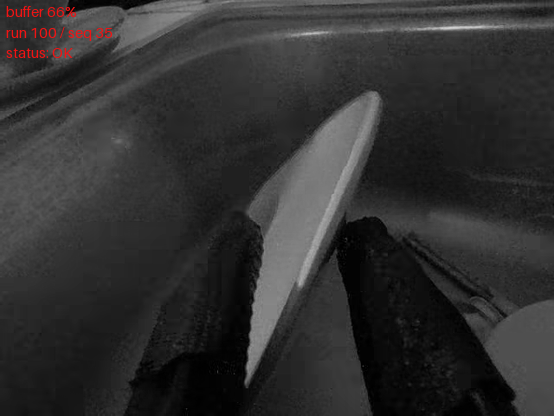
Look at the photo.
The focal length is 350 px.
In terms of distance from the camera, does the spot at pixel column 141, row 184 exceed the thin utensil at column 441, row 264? No
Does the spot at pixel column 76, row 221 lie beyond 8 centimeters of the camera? Yes
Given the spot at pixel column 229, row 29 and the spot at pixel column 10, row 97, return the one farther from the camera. The spot at pixel column 229, row 29
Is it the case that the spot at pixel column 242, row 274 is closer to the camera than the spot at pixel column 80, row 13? Yes
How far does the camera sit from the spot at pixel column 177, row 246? 26.7 centimeters
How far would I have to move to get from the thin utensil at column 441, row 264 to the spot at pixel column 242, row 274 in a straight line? 27.3 centimeters
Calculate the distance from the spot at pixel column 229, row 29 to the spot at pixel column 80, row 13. 14.8 centimeters
